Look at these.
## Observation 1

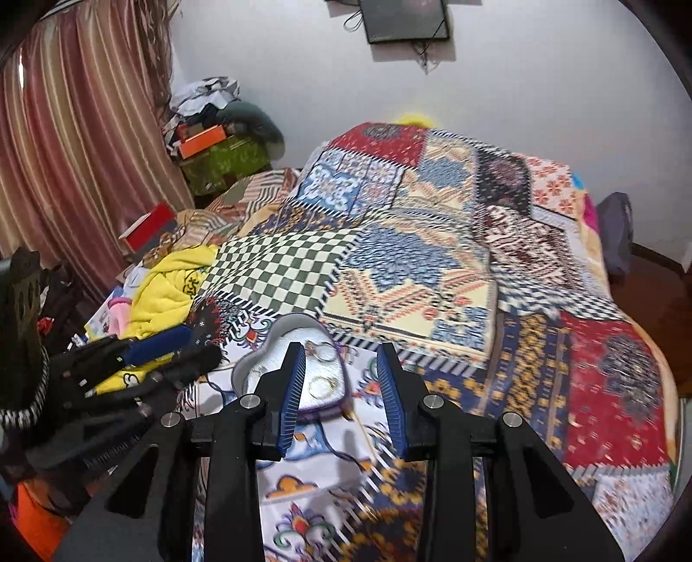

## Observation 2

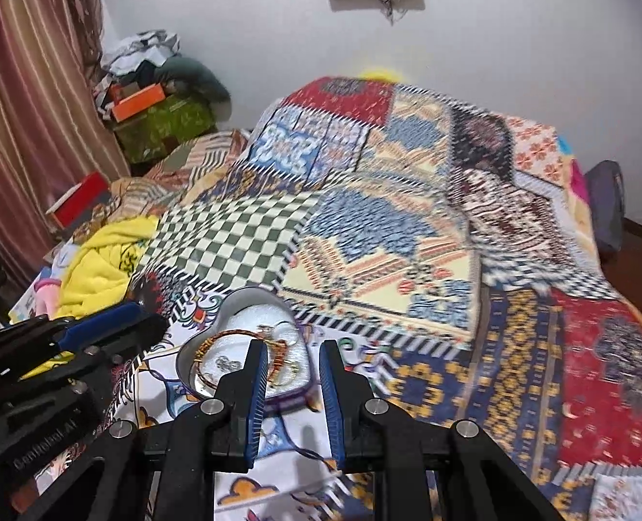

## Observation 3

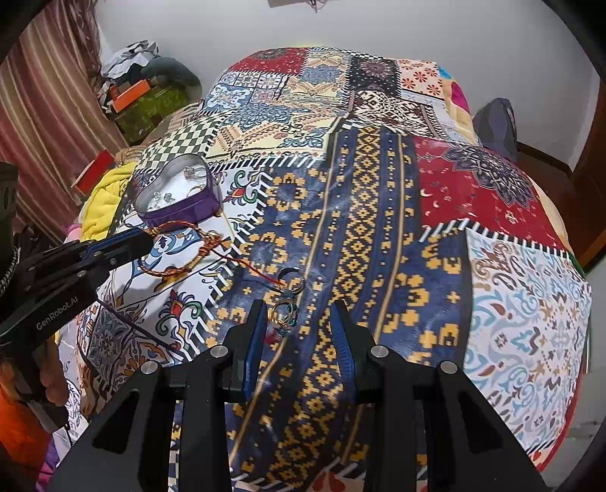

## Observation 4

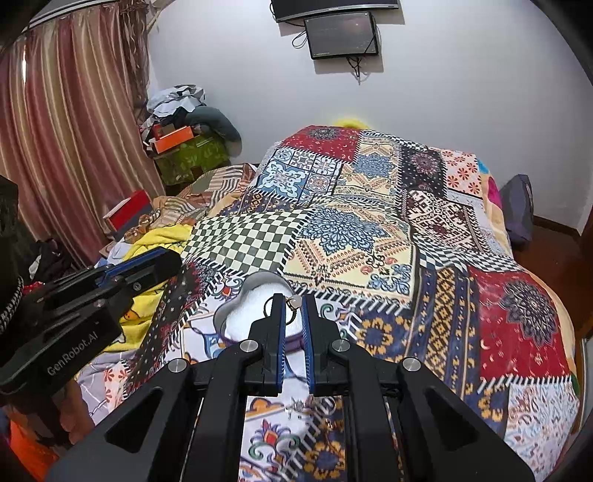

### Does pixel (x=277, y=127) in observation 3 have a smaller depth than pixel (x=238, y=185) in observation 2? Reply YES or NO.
YES

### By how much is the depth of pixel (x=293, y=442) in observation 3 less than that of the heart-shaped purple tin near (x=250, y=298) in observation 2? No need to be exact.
14 centimetres

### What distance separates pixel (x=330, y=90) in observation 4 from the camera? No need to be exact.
116 centimetres

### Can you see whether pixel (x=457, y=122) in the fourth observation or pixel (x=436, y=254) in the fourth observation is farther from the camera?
Pixel (x=457, y=122) in the fourth observation

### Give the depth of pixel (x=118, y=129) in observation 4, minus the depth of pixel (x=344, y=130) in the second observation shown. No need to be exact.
66 centimetres

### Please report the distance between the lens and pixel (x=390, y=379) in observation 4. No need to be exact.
6 centimetres

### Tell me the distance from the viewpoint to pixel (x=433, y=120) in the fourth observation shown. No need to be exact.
100 centimetres

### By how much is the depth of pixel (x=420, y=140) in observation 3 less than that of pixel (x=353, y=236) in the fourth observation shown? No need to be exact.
10 centimetres

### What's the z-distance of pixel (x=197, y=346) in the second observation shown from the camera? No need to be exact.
21 centimetres

